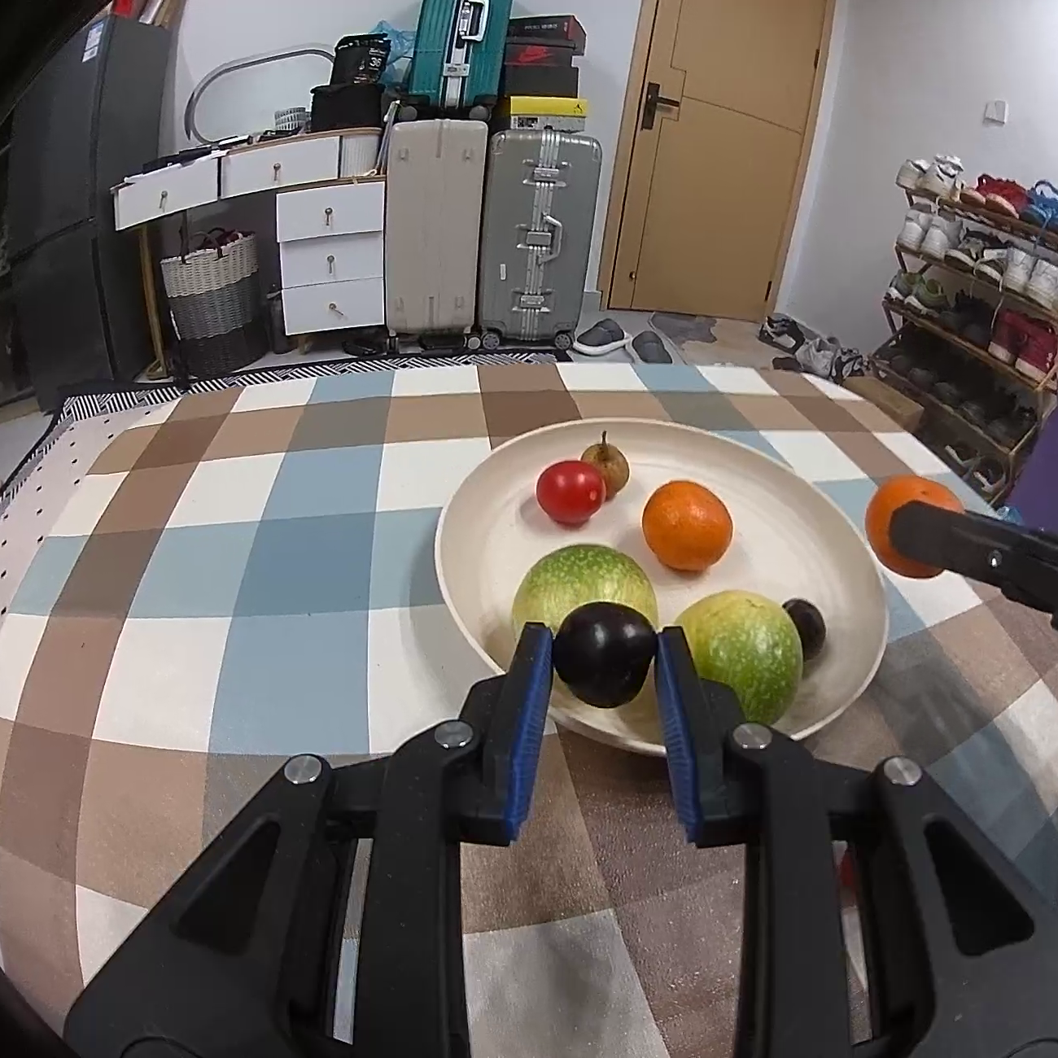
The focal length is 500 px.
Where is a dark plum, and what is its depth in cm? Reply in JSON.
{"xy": [605, 672], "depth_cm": 11.4}
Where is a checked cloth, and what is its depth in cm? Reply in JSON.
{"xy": [292, 570], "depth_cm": 19.5}
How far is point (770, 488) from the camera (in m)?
0.270
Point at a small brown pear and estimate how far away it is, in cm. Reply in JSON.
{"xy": [605, 465], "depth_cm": 24.9}
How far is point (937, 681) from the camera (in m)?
0.192
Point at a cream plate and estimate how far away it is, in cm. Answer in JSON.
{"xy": [487, 505], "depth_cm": 22.8}
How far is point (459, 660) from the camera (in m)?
0.178
